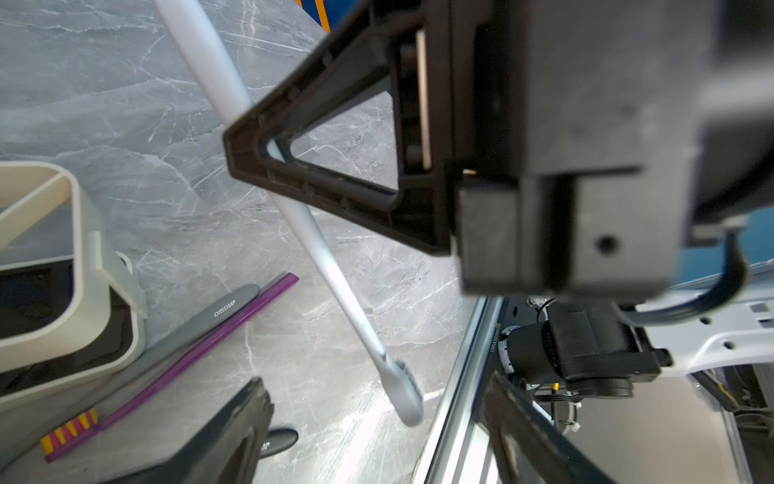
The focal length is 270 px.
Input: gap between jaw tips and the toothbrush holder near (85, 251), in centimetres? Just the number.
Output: 14.6
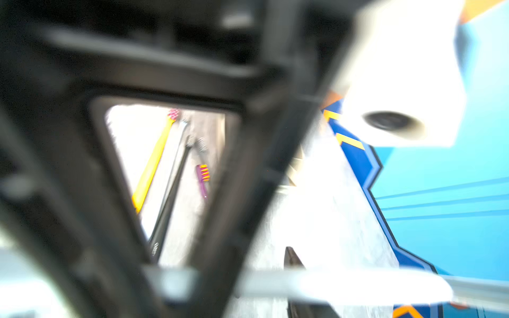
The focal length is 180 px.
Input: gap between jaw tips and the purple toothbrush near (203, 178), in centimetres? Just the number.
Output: 18.4
